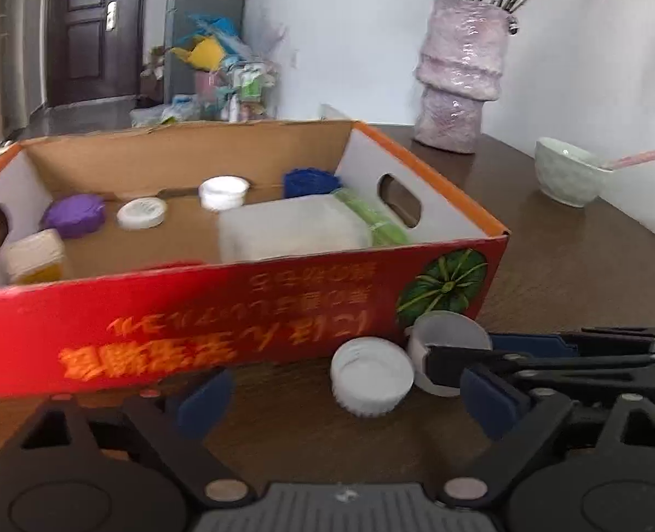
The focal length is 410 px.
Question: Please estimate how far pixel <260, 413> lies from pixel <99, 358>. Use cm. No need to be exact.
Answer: 8 centimeters

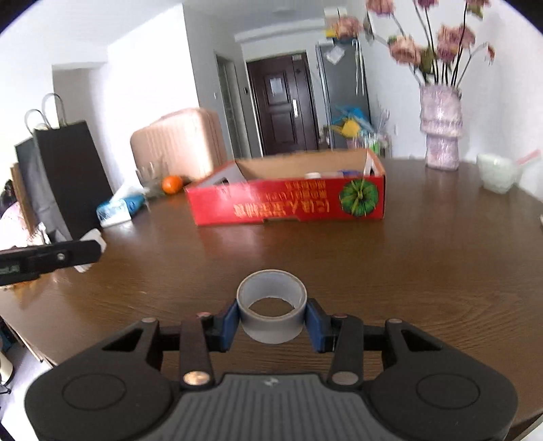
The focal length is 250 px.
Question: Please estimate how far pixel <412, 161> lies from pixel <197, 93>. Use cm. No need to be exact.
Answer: 267 centimeters

